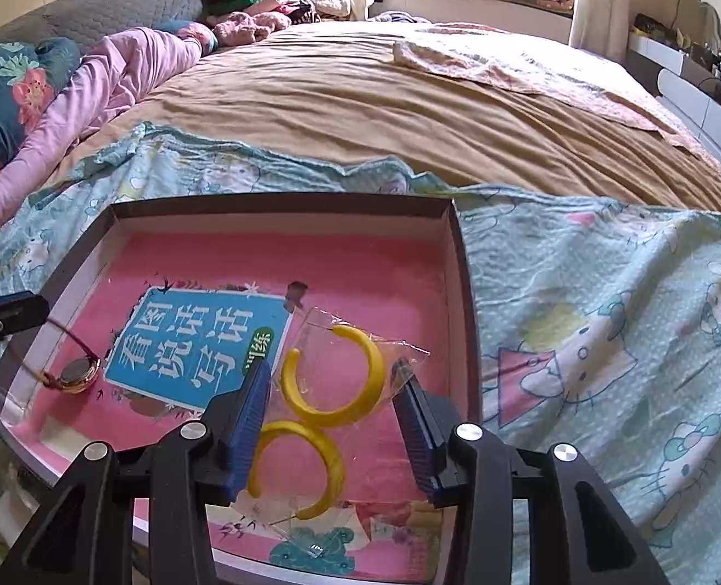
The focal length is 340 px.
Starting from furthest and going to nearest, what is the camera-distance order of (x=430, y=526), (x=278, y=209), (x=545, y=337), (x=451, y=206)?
(x=278, y=209) → (x=451, y=206) → (x=545, y=337) → (x=430, y=526)

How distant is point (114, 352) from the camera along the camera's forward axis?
18.6 cm

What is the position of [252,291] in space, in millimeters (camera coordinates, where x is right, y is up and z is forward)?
(-71, 1, 216)

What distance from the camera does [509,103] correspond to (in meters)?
0.424

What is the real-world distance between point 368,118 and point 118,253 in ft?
1.133

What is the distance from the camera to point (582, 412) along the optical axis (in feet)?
0.494

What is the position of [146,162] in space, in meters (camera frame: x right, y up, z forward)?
(-0.306, 0.189, 0.388)

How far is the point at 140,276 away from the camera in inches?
9.19

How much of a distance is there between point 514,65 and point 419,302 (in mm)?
751

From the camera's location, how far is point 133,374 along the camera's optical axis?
175mm

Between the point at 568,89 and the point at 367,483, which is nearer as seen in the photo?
the point at 367,483

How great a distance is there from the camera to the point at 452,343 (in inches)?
7.15

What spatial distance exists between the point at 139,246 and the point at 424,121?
0.363 meters

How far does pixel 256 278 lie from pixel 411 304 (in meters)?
0.106

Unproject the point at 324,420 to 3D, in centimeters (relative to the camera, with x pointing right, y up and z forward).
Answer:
(-1.1, -4.1, 10.3)

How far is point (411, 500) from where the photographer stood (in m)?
0.135

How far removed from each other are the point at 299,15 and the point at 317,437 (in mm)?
2095

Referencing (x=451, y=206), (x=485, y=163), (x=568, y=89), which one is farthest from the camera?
(x=568, y=89)

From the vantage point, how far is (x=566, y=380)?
0.157 meters

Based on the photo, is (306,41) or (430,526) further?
(306,41)

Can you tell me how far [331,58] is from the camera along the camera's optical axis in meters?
0.684

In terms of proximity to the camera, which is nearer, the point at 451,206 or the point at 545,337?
the point at 545,337

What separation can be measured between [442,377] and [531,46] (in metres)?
1.240
